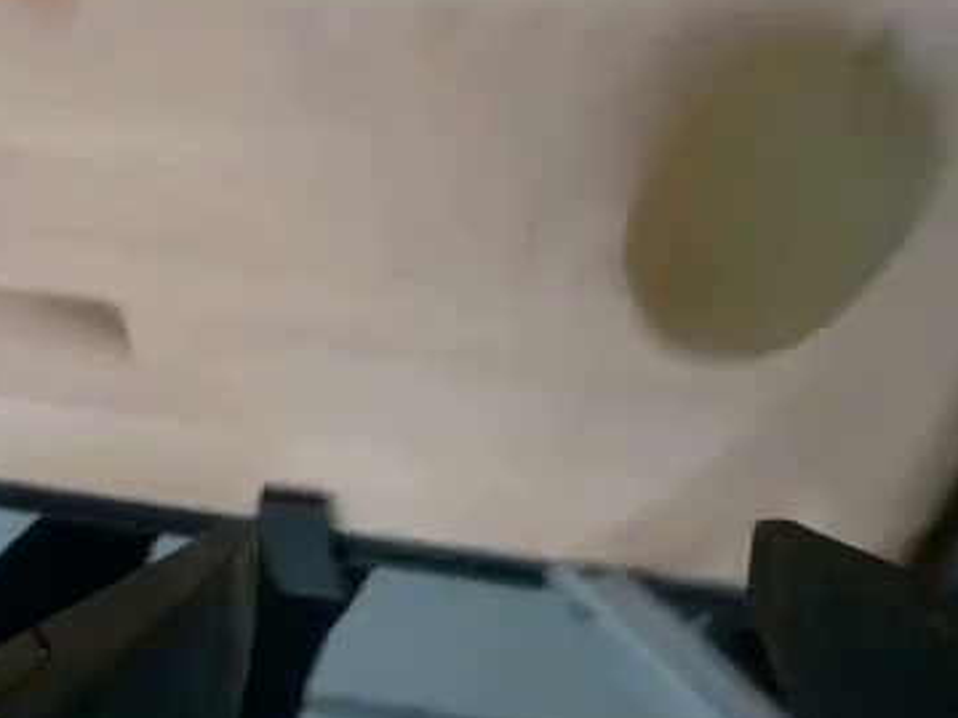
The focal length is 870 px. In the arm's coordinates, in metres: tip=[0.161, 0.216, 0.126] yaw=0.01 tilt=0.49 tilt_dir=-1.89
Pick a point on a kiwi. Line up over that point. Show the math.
Kiwi: pixel (785, 188)
Going straight down, the gripper lands at: (562, 60)
Error right in the image ≈ 0.060 m
Error up in the image ≈ -0.027 m
Image right, in the arm's axes = (cos(yaw), sin(yaw)) = (cos(0.01), sin(0.01)) = (1.000, 0.010)
Image up, in the arm's axes = (-sin(yaw), cos(yaw)) = (-0.010, 1.000)
Move = error right × image right + error up × image up = 0.060 × (1.000, 0.010) + (-0.027) × (-0.010, 1.000) = (0.060, -0.026) m
New position = tip + move = (0.161, 0.216) + (0.060, -0.026) = (0.221, 0.190) m
Length of the move = √(0.060² + (-0.026)²) = 0.065 m
Already lined up (within 0.02 m)? 0.065 ≥ 0.02, so no
